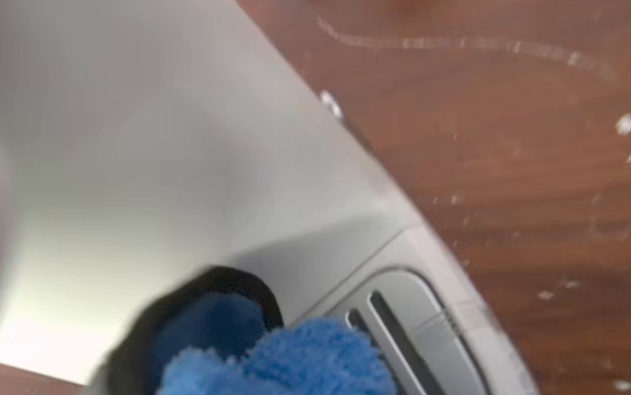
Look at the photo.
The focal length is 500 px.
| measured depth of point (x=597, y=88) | 7 in |
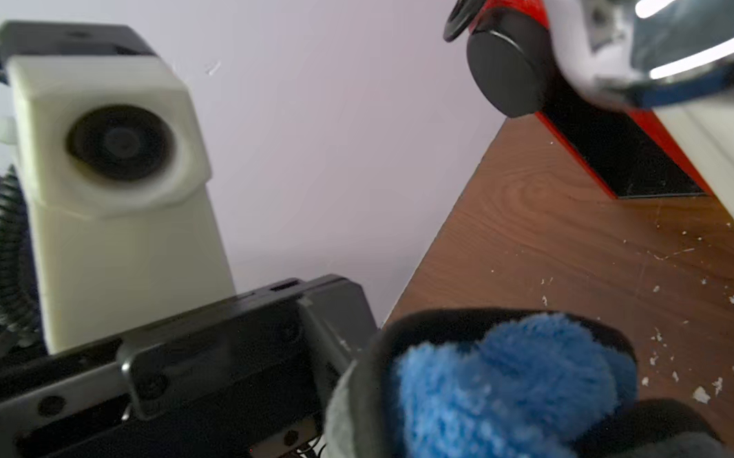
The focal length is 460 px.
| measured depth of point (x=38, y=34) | 5 in |
